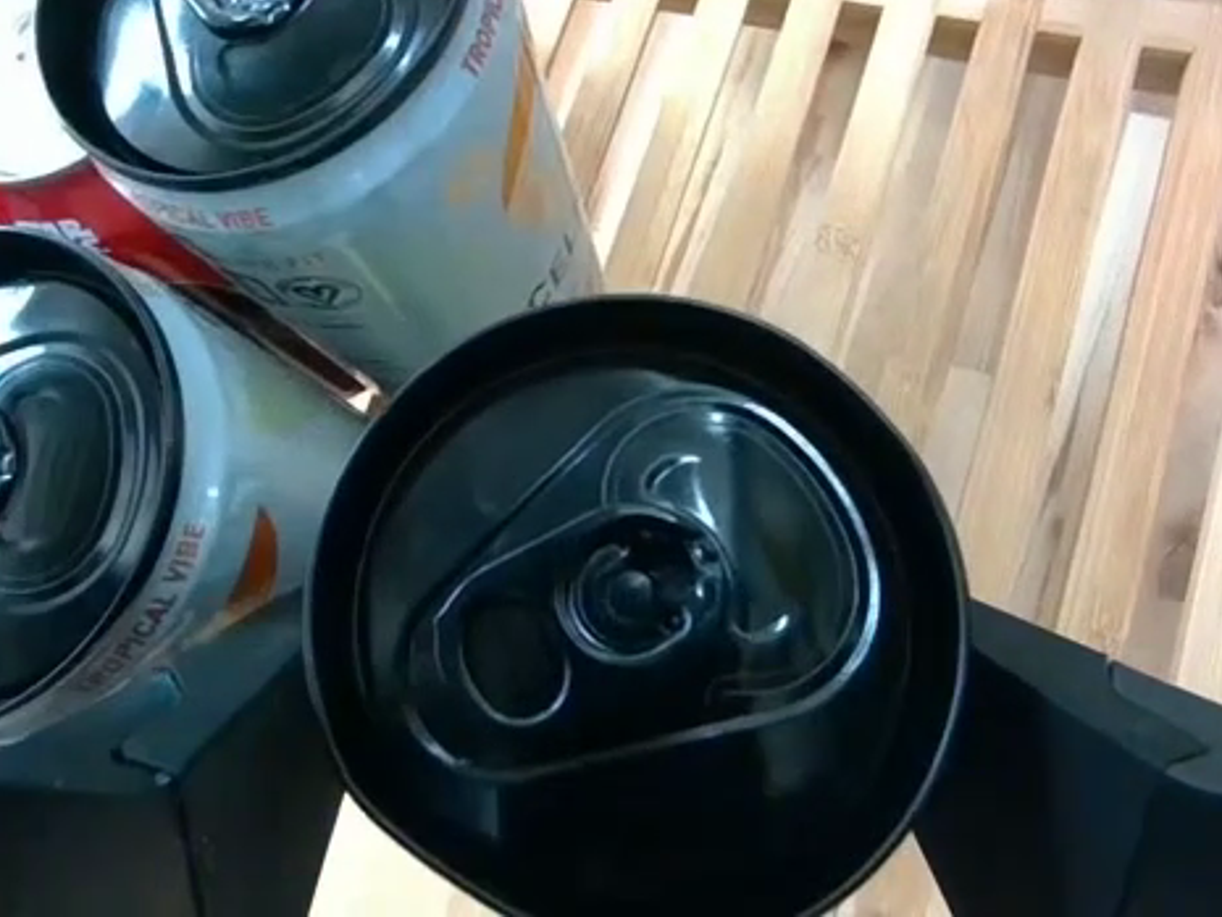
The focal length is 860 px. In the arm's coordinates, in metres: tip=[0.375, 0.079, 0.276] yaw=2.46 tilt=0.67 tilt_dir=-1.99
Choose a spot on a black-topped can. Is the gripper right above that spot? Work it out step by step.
Black-topped can: at (634, 597)
Spot straight below the gripper: (617, 599)
Error right in the image ~ 0.005 m
Error up in the image ~ -0.003 m
Image right, in the arm's axes = (cos(yaw), sin(yaw)) = (cos(2.46), sin(2.46)) = (-0.777, 0.630)
Image up, in the arm's axes = (-sin(yaw), cos(yaw)) = (-0.630, -0.777)
Move = error right * image right + error up * image up = 0.005 * (-0.777, 0.630) + (-0.003) * (-0.630, -0.777) = (-0.002, 0.005) m
Target = tip + move = (0.375, 0.079) + (-0.002, 0.005) = (0.373, 0.084) m
Distance to move = sqrt((-0.002)**2 + 0.005**2) = 0.005 m
Lined up (within 0.02 m)? 0.005 < 0.02, so yes
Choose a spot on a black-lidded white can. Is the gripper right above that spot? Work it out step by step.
Black-lidded white can: at (40, 461)
Spot straight below the gripper: (617, 599)
Error right in the image ~ -0.053 m
Error up in the image ~ 0.011 m
Image right, in the arm's axes = (cos(yaw), sin(yaw)) = (cos(2.46), sin(2.46)) = (-0.777, 0.630)
Image up, in the arm's axes = (-sin(yaw), cos(yaw)) = (-0.630, -0.777)
Move = error right * image right + error up * image up = -0.053 * (-0.777, 0.630) + 0.011 * (-0.630, -0.777) = (0.034, -0.042) m
Target = tip + move = (0.375, 0.079) + (0.034, -0.042) = (0.409, 0.037) m
Distance to move = sqrt(0.034**2 + (-0.042)**2) = 0.054 m
Lined up (within 0.02 m)? 0.054 >= 0.02, so no
